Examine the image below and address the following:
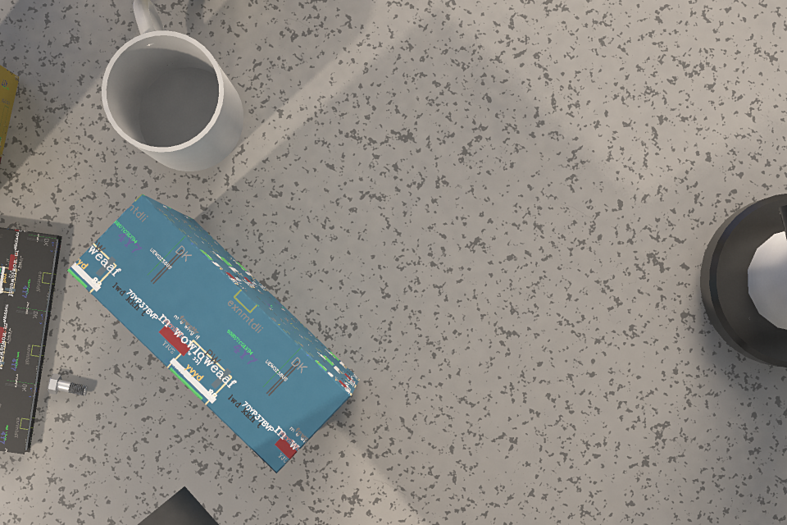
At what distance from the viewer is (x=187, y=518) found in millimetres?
775

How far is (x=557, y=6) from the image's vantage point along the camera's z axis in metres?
0.949

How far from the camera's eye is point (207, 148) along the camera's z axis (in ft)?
2.862

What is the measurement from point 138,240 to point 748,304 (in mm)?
421

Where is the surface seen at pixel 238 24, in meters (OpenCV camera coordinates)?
(-0.112, -0.171, 0.948)

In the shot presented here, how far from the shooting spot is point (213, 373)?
29.22 inches

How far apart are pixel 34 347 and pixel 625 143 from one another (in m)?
0.442

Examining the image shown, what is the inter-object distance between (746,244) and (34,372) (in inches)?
19.78

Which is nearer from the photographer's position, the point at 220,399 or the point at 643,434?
the point at 220,399

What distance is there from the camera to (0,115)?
92.1 centimetres

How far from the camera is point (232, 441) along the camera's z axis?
0.936 metres

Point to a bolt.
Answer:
(65, 385)

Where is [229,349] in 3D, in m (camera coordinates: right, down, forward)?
(-0.092, 0.049, 0.743)

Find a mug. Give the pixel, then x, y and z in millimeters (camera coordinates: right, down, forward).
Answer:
(171, 97), at (-158, -118, 942)

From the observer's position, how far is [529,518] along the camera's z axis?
93.4cm

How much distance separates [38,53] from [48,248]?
14.2 centimetres

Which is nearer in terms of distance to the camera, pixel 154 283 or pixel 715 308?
pixel 154 283

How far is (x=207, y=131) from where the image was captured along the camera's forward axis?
2.732 feet
